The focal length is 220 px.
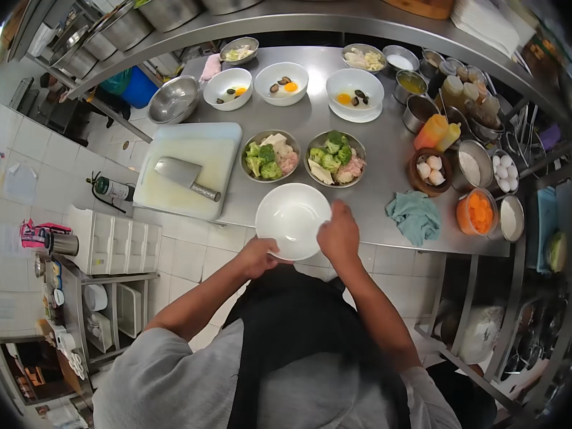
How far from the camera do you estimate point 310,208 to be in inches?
22.46

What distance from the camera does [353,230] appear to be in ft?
1.497

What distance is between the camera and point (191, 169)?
0.666 metres

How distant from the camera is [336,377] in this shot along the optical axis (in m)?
0.194

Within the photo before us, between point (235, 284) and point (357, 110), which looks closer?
point (235, 284)

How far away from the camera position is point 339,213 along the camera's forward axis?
47.2 centimetres

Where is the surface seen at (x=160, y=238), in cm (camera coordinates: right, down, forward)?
(-100.4, 19.6, 154.5)

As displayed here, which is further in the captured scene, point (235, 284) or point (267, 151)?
point (267, 151)

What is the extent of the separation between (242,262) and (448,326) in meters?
1.508

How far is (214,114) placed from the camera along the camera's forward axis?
769mm

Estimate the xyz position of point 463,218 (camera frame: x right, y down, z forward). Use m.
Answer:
(0.527, 0.016, 0.494)

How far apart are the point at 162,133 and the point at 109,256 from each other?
0.913m

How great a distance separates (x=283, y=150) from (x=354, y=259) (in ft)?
1.199

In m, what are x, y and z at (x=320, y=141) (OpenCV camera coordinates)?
(0.102, -0.217, 0.624)

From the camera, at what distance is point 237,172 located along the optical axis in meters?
0.689

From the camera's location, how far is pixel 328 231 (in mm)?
458

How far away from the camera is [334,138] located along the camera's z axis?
0.560m

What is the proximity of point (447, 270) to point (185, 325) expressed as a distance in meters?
1.323

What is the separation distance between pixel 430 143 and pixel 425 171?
91 millimetres

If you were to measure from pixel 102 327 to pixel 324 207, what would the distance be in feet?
4.975
